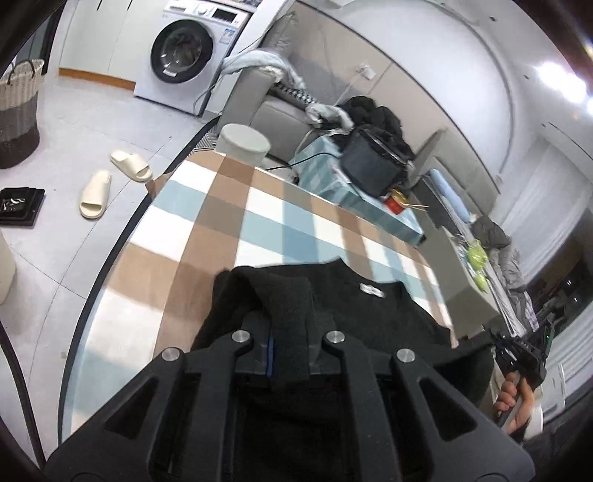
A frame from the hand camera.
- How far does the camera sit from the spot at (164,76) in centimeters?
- 111.6 cm
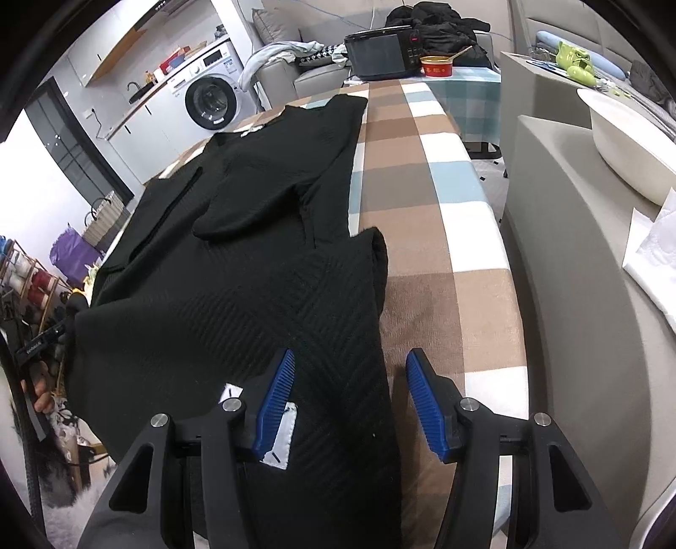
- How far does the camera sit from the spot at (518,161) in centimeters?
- 18.5 cm
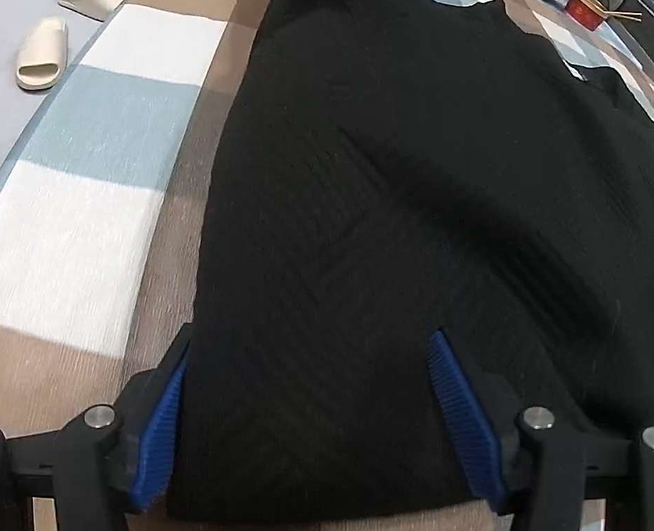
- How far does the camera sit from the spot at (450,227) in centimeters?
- 17.0 cm
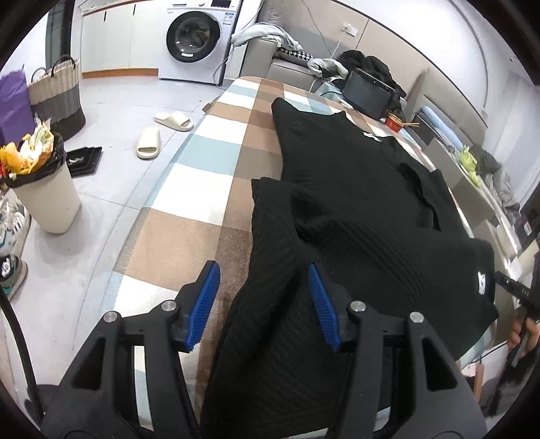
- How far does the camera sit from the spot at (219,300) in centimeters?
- 14.0 cm
